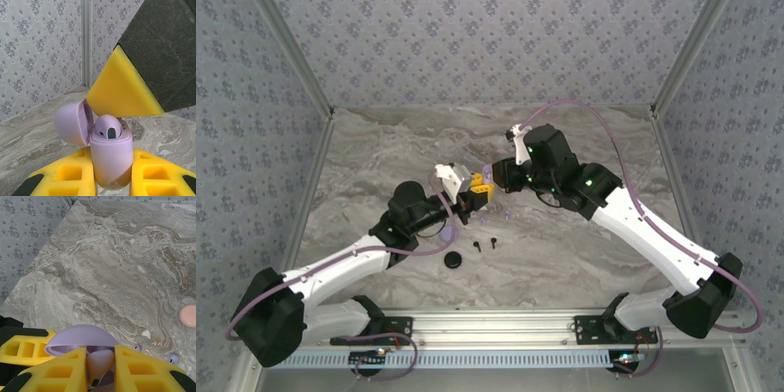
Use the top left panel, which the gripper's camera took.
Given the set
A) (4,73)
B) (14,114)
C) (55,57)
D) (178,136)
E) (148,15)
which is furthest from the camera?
(55,57)

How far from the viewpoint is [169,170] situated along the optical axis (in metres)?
0.063

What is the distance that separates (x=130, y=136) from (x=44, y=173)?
3.8 cm

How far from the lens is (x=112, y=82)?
2.85 inches

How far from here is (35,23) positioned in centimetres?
59.2

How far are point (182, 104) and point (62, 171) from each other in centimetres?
5.8

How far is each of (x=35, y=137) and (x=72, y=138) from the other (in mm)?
478

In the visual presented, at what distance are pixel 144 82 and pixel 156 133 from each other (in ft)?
1.682

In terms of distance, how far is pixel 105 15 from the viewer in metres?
0.723

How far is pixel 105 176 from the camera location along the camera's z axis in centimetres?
6.9

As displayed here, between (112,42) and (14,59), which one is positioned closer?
(14,59)

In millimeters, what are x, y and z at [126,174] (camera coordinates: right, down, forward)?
(12, 33, 68)

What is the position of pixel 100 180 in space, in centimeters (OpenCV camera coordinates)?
(0.1, 3.7, 7.1)

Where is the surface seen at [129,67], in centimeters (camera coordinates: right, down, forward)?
(1.3, -1.3, 6.5)

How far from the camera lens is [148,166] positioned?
0.068 m

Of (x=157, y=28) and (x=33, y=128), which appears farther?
(x=33, y=128)

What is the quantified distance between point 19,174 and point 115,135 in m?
0.407

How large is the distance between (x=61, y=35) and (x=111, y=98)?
0.699m

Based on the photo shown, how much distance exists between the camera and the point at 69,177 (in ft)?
0.234

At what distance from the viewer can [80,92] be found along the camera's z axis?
2.633 ft

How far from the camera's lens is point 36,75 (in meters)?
0.658

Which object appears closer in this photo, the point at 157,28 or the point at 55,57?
the point at 157,28

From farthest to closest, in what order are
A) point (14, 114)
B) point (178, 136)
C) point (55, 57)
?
point (55, 57) → point (14, 114) → point (178, 136)
